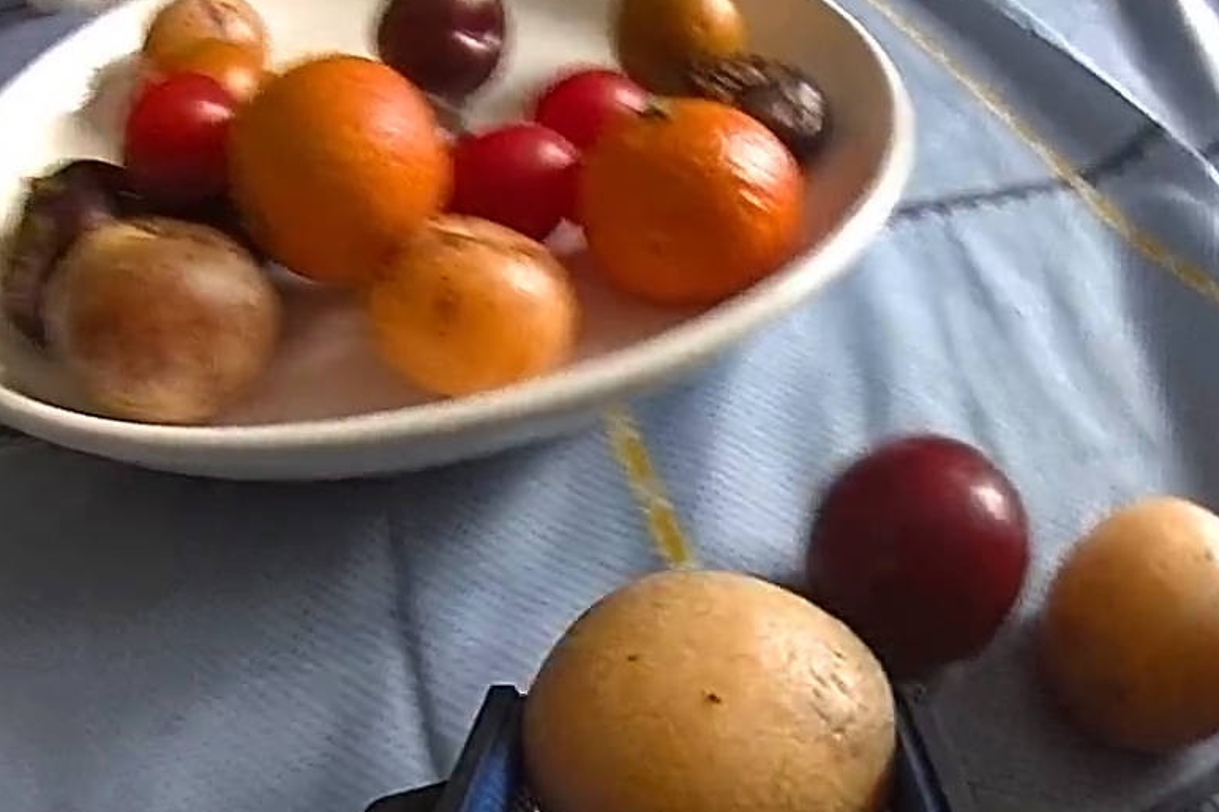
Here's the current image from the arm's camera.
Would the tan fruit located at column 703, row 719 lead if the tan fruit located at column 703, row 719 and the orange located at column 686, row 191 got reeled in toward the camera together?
yes
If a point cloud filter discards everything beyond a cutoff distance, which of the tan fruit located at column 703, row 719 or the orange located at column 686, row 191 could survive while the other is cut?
the tan fruit
